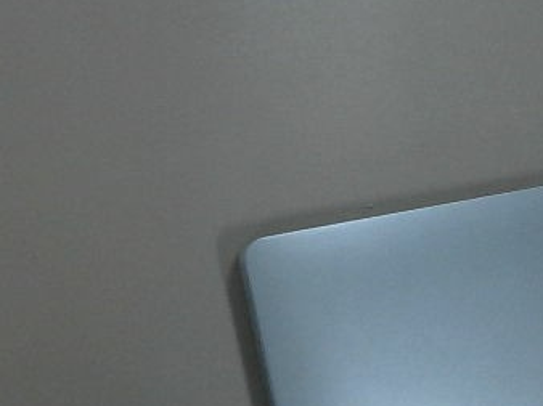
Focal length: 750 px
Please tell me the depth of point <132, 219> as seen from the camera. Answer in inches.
About 13 inches.

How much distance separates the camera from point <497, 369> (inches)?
About 14 inches.

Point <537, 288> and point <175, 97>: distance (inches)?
About 8 inches.

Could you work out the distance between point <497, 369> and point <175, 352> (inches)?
About 6 inches.

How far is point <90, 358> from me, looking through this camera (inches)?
About 13 inches.

